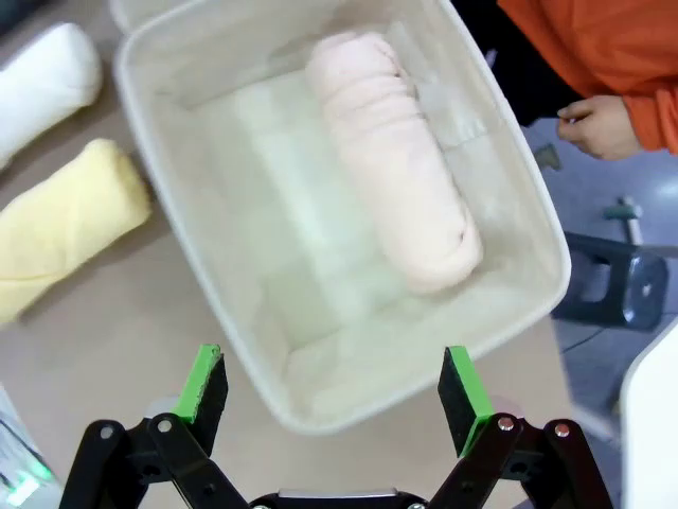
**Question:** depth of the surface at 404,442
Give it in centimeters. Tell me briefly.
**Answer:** Roughly 35 cm.

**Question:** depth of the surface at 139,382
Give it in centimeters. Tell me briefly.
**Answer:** Roughly 31 cm.

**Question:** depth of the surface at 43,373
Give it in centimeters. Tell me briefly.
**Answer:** Roughly 30 cm.

